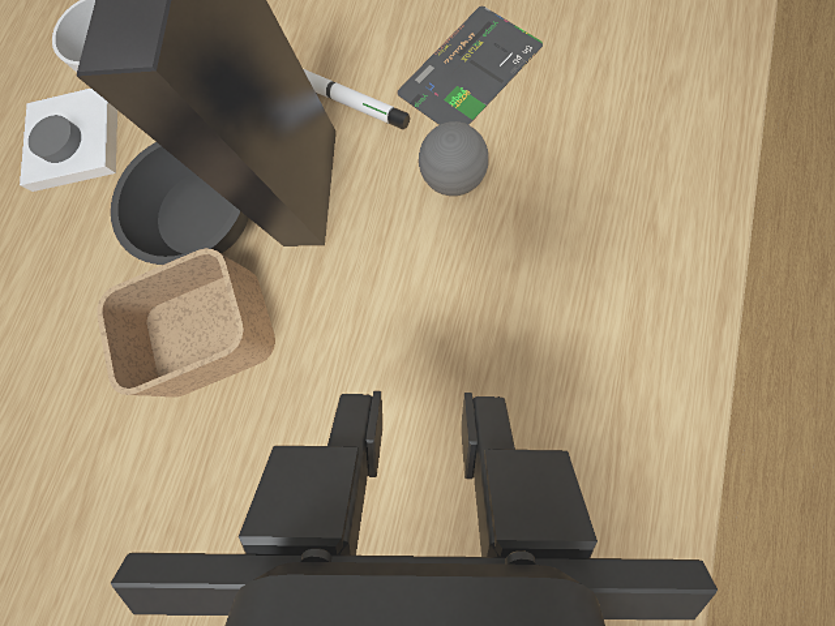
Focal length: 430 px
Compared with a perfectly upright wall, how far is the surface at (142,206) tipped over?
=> 26 deg
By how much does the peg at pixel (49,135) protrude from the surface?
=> 0.8 cm
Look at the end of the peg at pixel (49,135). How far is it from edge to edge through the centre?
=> 3.1 cm
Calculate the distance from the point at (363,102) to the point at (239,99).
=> 11.6 cm
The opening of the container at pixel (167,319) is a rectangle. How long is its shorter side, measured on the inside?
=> 5.6 cm
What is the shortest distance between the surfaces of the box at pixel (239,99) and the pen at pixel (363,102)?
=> 1.8 cm
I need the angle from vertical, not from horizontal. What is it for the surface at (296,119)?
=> 0 deg
